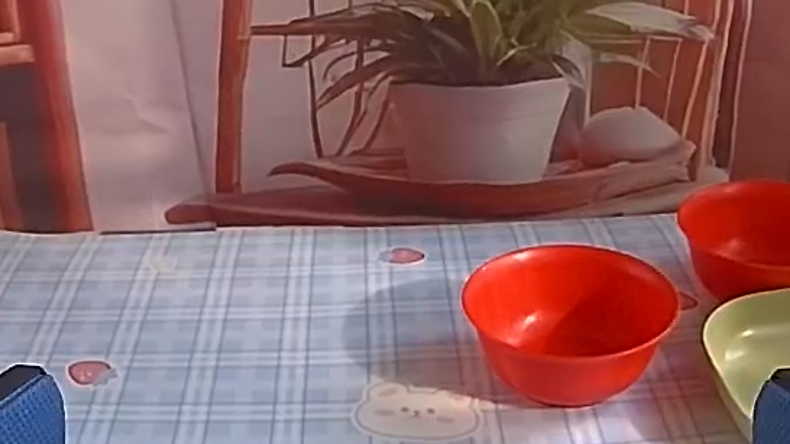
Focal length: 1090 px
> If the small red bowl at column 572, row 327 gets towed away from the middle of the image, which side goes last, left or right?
left
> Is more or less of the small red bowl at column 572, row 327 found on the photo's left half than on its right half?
less
